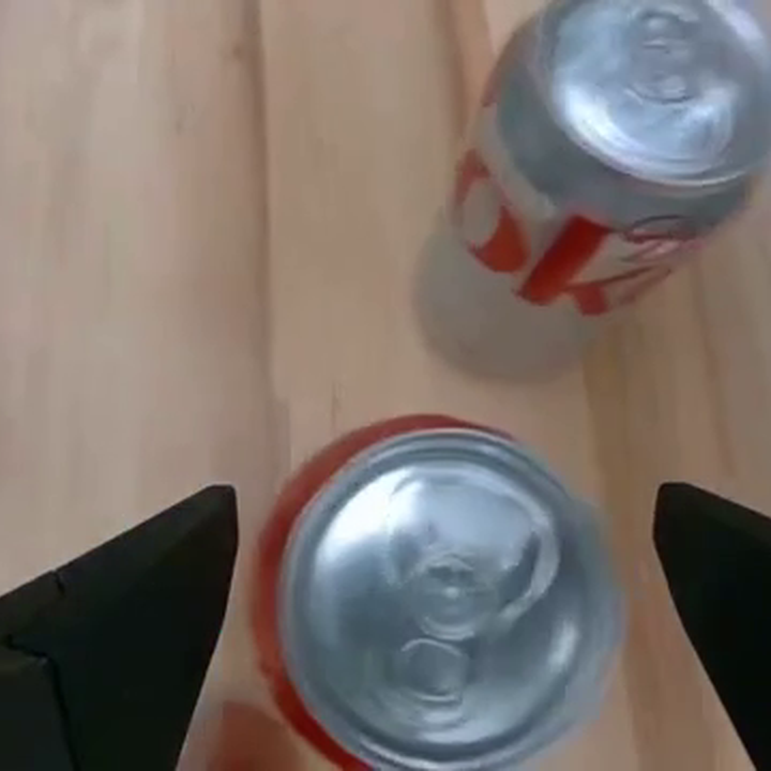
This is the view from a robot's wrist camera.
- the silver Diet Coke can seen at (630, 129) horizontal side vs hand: right
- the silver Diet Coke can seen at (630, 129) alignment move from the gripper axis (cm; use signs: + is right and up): 3.8, 5.6
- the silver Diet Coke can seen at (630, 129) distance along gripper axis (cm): 5.3
